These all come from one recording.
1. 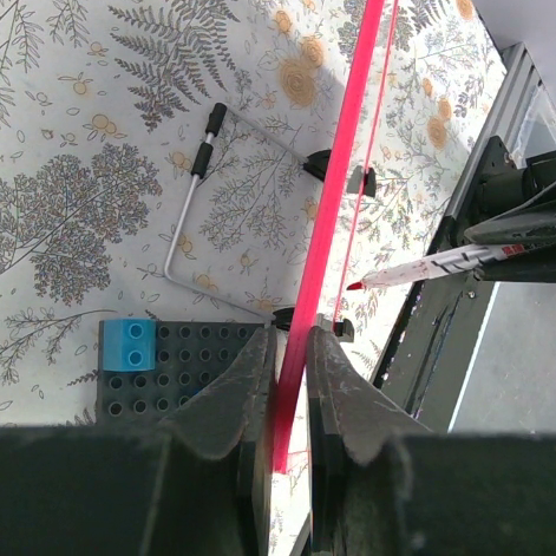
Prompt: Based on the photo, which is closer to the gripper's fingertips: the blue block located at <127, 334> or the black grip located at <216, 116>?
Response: The blue block.

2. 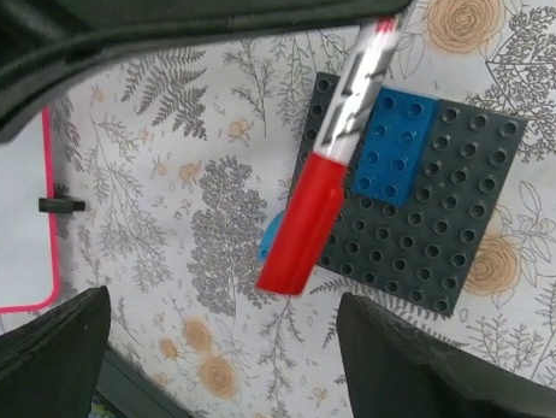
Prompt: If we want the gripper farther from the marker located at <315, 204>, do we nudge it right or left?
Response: Left.

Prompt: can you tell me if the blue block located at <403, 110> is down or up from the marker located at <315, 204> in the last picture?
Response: Up.

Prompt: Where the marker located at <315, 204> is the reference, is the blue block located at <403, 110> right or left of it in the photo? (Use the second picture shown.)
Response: Right.

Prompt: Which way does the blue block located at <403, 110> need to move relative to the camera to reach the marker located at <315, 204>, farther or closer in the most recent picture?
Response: Closer.

